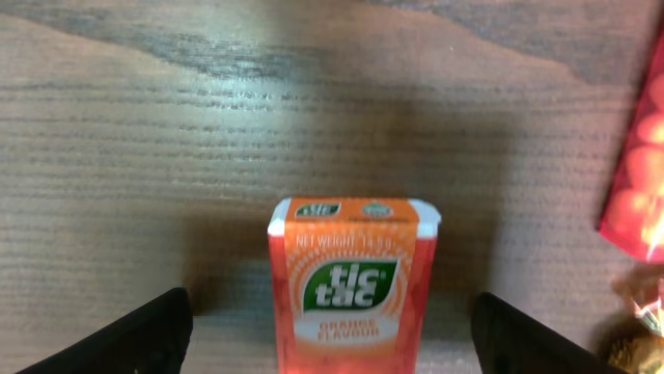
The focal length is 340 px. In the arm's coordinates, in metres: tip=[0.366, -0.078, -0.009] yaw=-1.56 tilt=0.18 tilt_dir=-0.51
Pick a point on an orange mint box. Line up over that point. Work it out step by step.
Orange mint box: pixel (348, 281)
Going straight down, the gripper lands at: (325, 312)
Offset right in the image ≈ 0.005 m
Offset up in the image ≈ 0.019 m
Image right, in the arm's axes = (cos(yaw), sin(yaw)) = (cos(-1.56), sin(-1.56)) = (0.011, -1.000)
Image up, in the arm's axes = (-sin(yaw), cos(yaw)) = (1.000, 0.011)
Move = offset right * image right + offset up * image up = 0.005 * (0.011, -1.000) + 0.019 * (1.000, 0.011) = (0.019, -0.005) m
New position = tip + move = (0.366, -0.078) + (0.019, -0.005) = (0.385, -0.083) m
Length of the move = sqrt(0.019^2 + (-0.005)^2) = 0.01965 m
Lined up already (within 0.02 m)? 0.01965 < 0.02, so yes
